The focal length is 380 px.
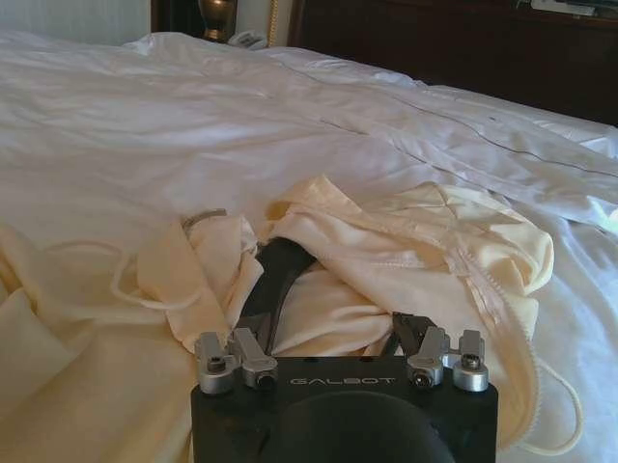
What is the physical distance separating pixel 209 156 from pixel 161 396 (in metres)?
0.392

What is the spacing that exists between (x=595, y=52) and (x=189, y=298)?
5.523 ft

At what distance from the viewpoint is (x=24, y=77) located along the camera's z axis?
70.4 cm

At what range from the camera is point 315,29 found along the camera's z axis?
2.109 meters

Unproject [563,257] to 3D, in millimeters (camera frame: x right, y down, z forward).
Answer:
(295, 24, 443)

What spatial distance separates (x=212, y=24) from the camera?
2.366 metres

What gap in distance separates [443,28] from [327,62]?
52.1 centimetres

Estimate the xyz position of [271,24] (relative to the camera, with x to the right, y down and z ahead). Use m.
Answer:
(-0.246, -1.326, 2.359)

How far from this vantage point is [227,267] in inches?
9.81

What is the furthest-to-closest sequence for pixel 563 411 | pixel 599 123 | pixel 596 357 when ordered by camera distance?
pixel 599 123 → pixel 596 357 → pixel 563 411

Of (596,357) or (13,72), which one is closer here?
(596,357)

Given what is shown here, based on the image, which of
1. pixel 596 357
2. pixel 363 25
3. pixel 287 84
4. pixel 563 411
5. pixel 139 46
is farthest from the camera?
pixel 363 25

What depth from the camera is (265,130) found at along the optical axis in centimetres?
69.4

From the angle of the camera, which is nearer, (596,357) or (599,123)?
(596,357)

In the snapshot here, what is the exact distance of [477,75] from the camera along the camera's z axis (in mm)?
1604

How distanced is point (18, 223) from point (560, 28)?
1739mm

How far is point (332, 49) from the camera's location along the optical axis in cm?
206.3

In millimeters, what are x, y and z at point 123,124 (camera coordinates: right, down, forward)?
(-290, -173, 583)

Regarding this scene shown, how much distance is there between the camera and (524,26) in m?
1.449

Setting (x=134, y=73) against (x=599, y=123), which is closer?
(x=134, y=73)

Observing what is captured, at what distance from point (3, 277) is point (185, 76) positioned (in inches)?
37.01

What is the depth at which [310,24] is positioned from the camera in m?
2.119

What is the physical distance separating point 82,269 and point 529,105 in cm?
169.2
